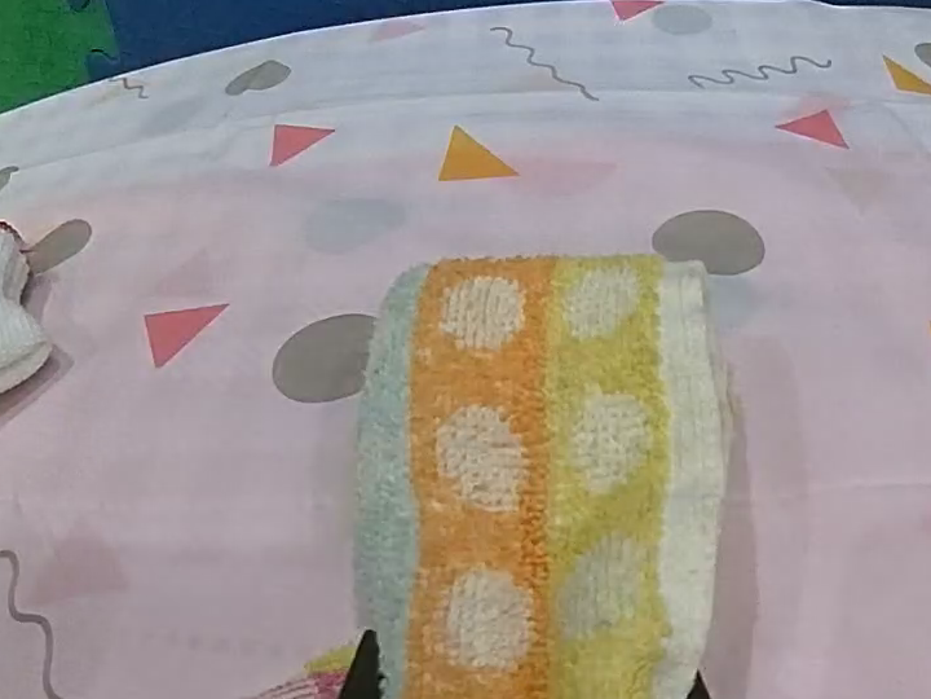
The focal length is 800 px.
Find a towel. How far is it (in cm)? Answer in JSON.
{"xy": [542, 405], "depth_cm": 11.9}
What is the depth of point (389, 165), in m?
0.249
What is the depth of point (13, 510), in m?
0.164
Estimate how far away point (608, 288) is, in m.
0.128
